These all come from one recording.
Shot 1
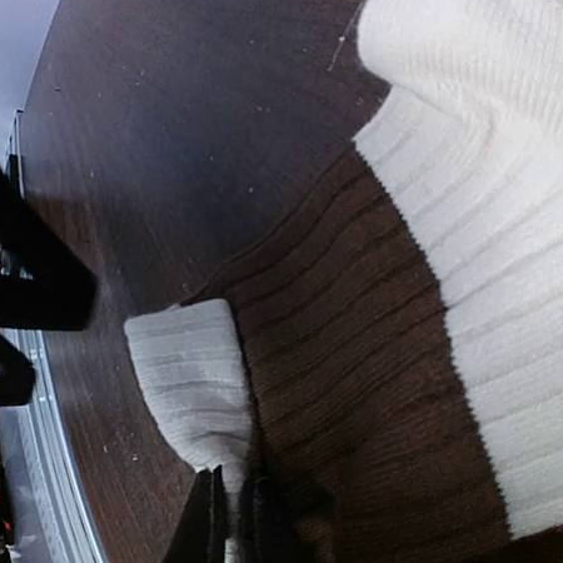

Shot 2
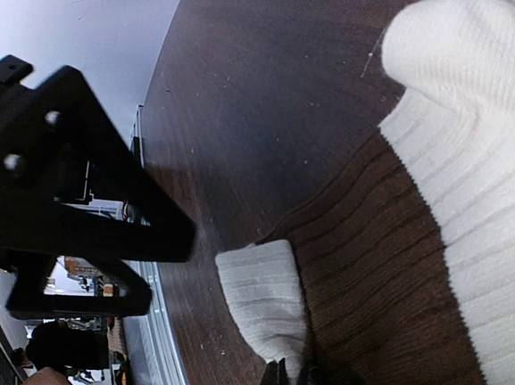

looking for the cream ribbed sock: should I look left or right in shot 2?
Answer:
right
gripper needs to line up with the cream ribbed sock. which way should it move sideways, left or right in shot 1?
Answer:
right
